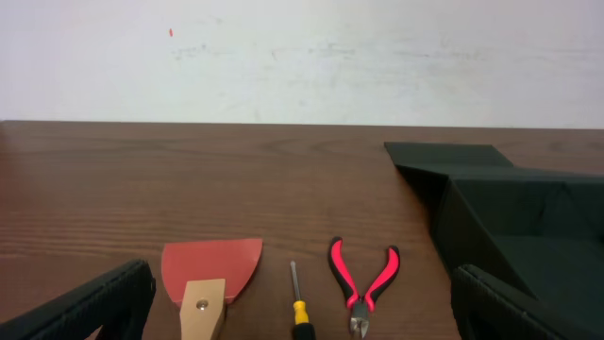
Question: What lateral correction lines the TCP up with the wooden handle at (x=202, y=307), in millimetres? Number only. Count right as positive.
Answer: -85

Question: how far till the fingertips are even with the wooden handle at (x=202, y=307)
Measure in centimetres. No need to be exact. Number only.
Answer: 11

